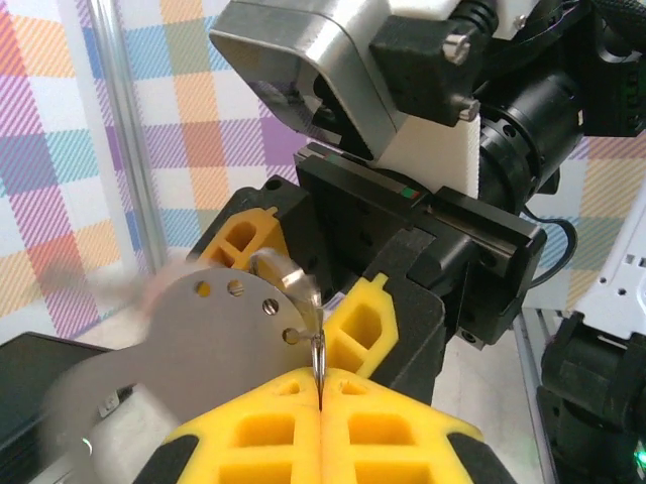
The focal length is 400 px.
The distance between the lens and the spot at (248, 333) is 11.5 cm.
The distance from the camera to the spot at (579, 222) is 61.1 cm.
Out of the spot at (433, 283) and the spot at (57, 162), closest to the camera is the spot at (433, 283).
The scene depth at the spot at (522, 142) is 15.9 cm.
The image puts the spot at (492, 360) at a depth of 55.0 cm.
